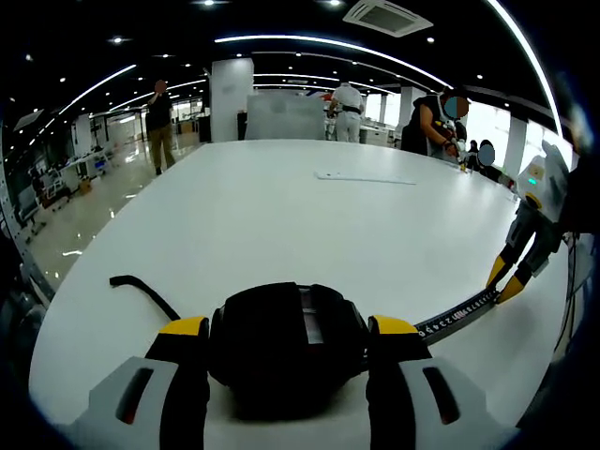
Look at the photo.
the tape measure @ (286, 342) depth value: 6.7 cm
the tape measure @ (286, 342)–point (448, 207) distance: 52.5 cm
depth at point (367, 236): 27.6 cm
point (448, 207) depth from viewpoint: 39.8 cm
